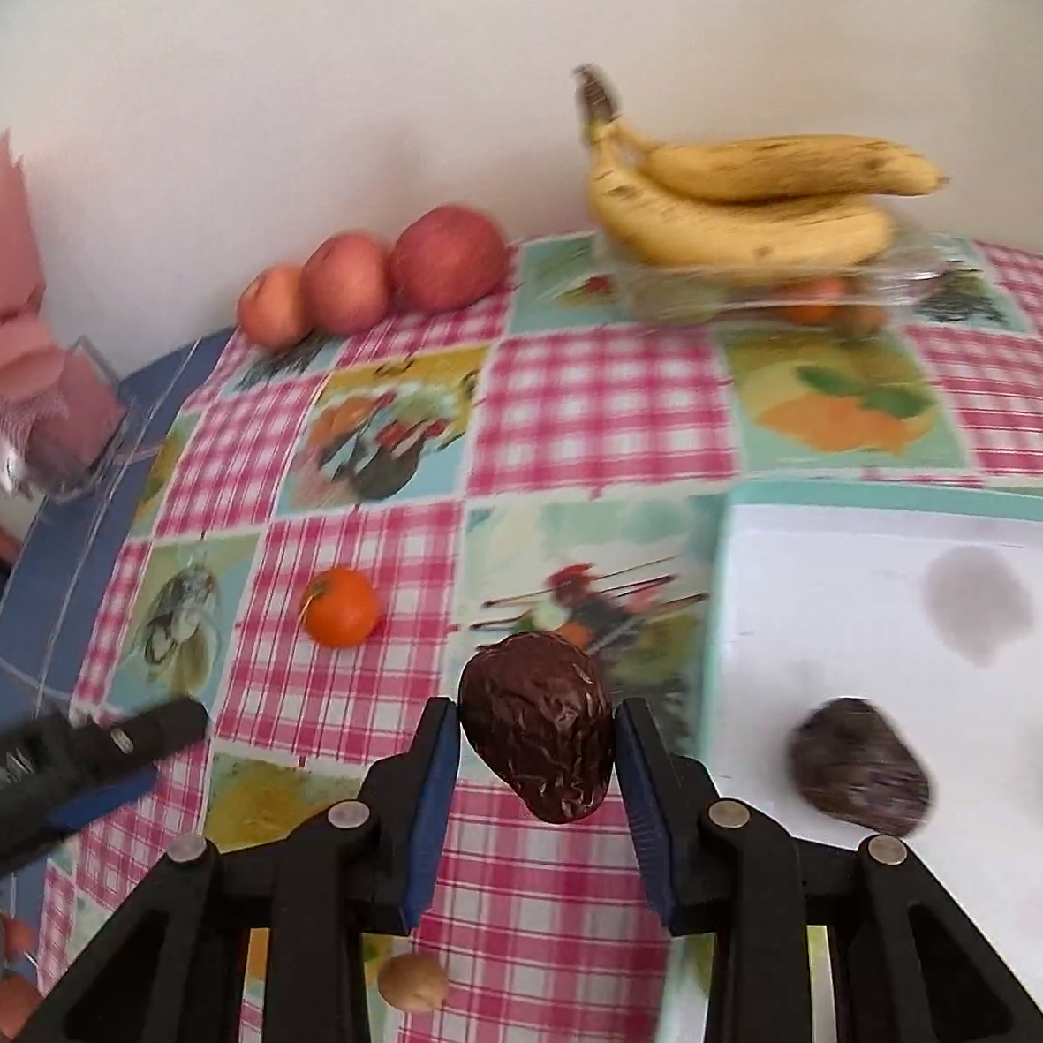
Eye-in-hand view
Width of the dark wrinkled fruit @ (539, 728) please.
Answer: 0.031 metres
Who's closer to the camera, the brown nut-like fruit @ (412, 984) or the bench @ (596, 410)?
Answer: the brown nut-like fruit
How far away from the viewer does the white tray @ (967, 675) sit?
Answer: 0.148 metres
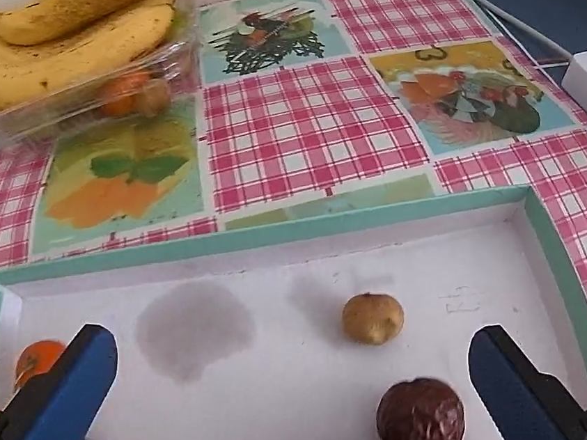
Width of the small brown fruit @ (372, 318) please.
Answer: 0.026 metres
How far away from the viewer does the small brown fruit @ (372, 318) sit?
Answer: 0.166 metres
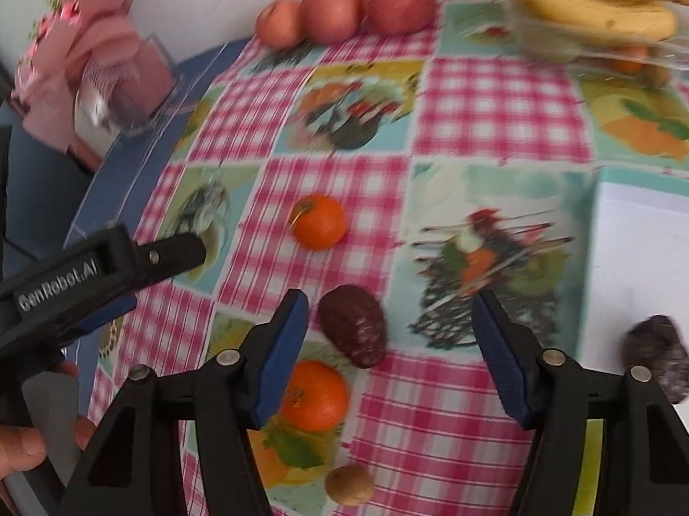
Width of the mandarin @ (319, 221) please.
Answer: 0.034 metres
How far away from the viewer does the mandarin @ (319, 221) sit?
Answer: 0.175 metres
